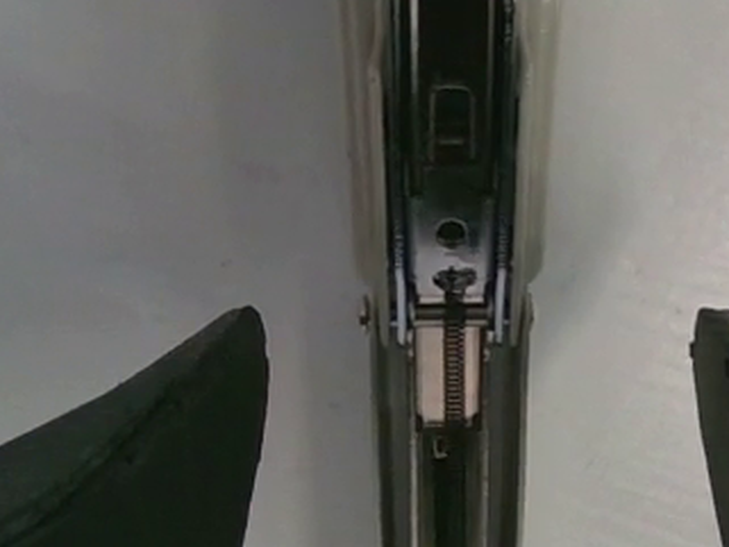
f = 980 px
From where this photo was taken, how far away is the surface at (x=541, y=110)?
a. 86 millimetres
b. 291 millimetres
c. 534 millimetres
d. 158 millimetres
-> d. 158 millimetres
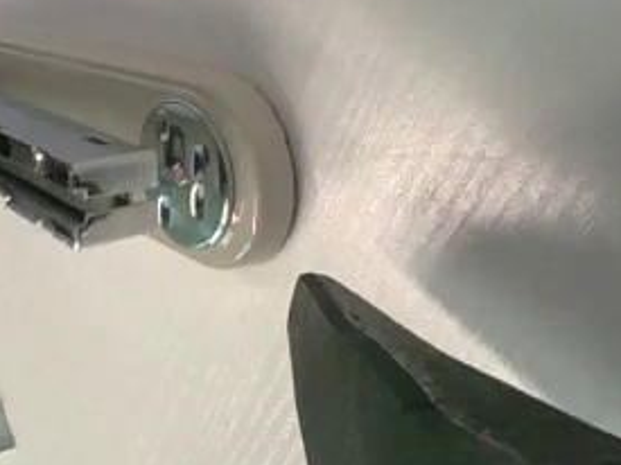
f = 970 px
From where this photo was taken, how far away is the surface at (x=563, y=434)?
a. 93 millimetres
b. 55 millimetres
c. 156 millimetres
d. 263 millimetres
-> a. 93 millimetres
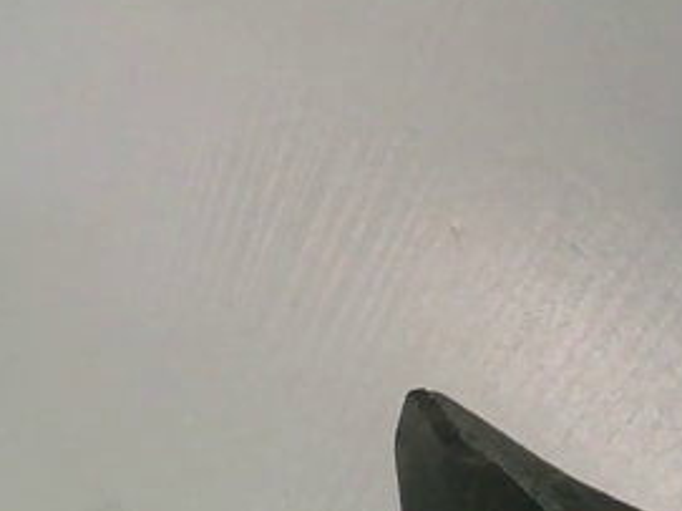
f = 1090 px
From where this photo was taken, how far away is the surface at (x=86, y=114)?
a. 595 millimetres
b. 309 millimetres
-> b. 309 millimetres
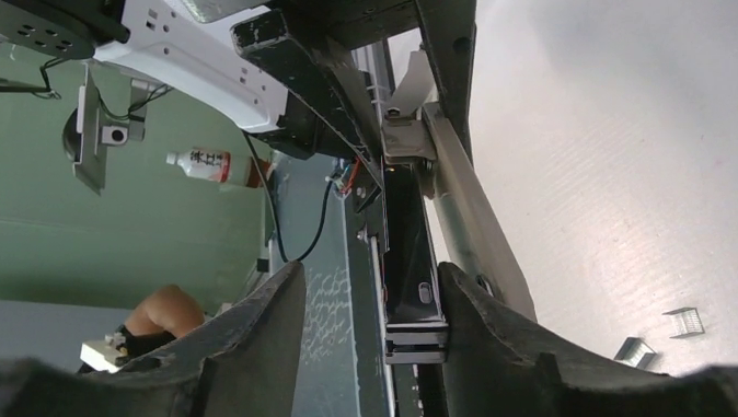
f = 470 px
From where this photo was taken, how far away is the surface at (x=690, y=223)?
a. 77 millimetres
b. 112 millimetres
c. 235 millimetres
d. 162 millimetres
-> c. 235 millimetres
